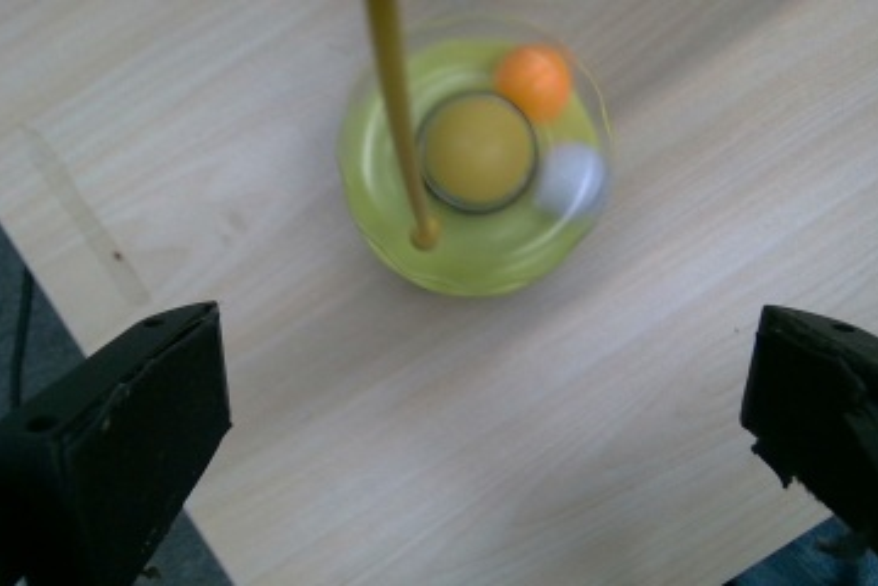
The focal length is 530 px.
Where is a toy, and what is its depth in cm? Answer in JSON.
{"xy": [474, 164], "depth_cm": 15.4}
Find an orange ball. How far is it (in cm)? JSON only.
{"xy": [532, 81], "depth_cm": 15.3}
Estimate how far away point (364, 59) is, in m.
0.216
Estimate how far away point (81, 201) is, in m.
0.219
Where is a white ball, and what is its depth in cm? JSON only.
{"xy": [571, 181], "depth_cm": 16.3}
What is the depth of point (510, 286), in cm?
17.2
